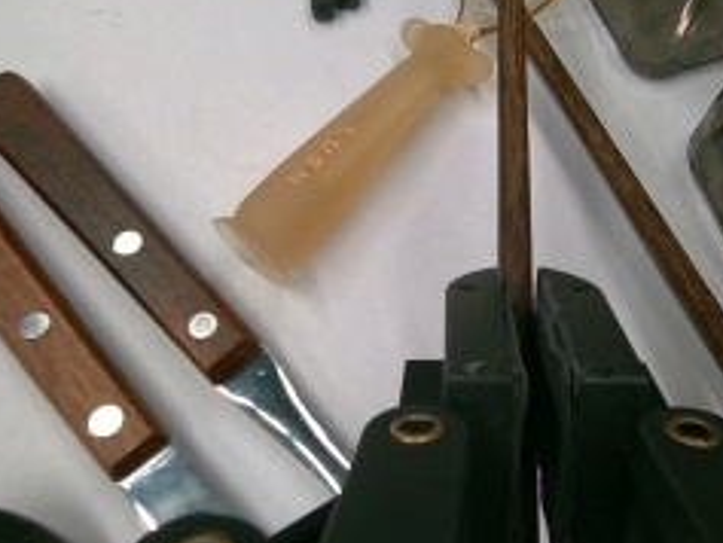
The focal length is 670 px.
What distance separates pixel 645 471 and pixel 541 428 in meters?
0.019

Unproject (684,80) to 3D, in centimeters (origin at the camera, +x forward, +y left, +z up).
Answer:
(17.0, -8.8, 5.2)

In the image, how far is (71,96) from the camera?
7.19 inches

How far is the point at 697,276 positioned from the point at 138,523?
0.429ft

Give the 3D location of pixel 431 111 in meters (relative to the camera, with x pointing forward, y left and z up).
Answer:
(0.172, -0.019, 0.042)

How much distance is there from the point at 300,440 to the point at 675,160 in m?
0.114

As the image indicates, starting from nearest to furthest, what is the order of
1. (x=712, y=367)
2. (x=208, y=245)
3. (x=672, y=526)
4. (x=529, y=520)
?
(x=672, y=526)
(x=529, y=520)
(x=712, y=367)
(x=208, y=245)

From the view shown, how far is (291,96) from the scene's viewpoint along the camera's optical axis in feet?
0.581

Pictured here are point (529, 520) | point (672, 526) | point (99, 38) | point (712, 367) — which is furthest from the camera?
point (99, 38)

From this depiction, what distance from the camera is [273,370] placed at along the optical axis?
5.75 inches

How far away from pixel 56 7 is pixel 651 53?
163 mm

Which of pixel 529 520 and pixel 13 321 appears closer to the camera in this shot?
pixel 529 520

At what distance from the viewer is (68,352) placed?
143 millimetres

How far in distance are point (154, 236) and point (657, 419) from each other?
0.117 m

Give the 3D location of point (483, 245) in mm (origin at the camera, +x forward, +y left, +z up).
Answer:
(156, -29, 6)

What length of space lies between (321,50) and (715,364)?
12.8 centimetres

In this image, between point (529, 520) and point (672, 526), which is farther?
point (529, 520)

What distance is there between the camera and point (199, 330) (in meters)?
0.143

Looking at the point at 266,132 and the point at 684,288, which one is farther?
the point at 266,132

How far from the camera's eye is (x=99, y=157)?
174 mm

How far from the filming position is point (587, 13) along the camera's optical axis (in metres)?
0.181

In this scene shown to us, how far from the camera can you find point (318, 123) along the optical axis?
173 millimetres

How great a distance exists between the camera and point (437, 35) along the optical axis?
168 millimetres
